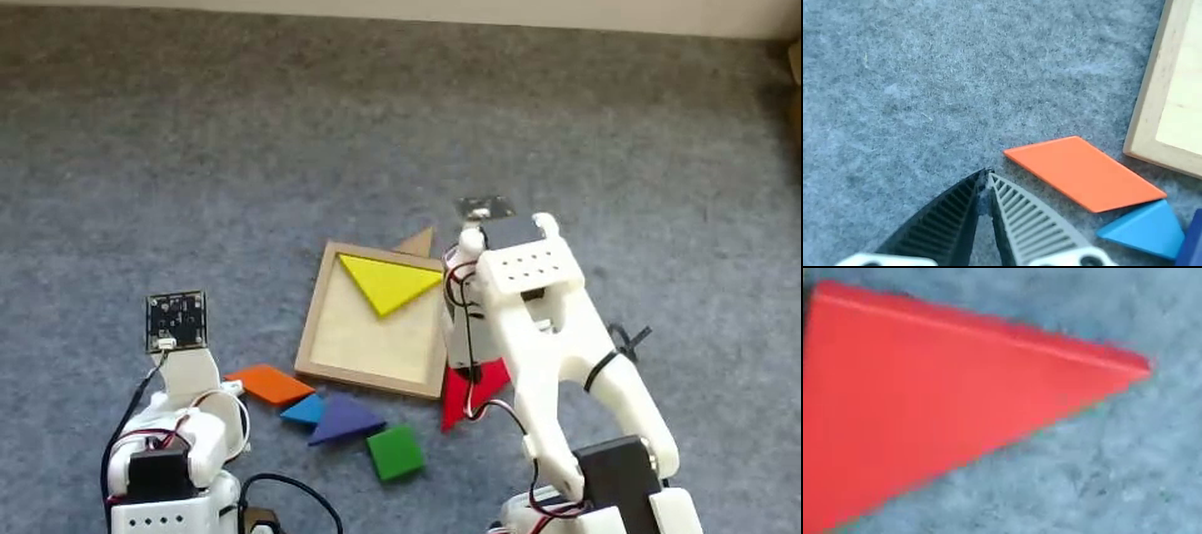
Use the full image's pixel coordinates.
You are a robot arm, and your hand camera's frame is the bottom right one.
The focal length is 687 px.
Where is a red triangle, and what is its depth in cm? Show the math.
Pixel: (909, 397)
Edge pixels: (882, 292), (965, 463)
Size in pixels = √((965 - 882)² + (463 - 292)²) = 190 px
Real size ≈ 4.1 cm
Distance = focal length × real size / size in pixels = 687 × 4.1 / 190 = 14.8 cm
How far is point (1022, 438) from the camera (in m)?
0.157
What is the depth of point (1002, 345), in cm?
13.3
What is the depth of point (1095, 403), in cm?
15.2
